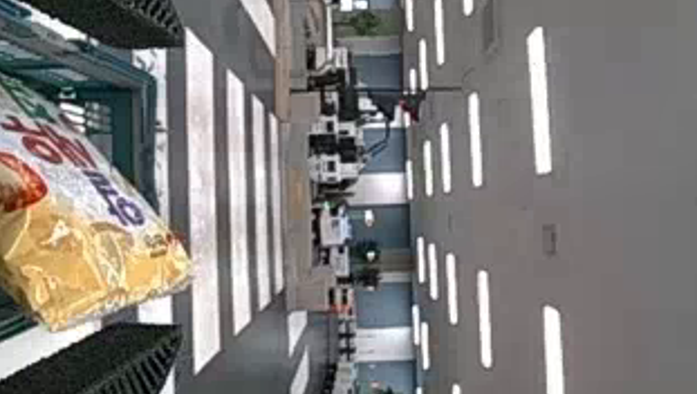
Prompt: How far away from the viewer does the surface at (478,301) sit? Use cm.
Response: about 686 cm

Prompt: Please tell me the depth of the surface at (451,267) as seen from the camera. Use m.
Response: about 8.68 m

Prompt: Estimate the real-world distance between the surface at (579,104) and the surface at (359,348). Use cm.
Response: about 1337 cm

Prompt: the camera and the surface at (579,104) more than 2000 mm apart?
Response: yes

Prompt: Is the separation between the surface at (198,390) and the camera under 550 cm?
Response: yes

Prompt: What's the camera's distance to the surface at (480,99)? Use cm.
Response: about 634 cm

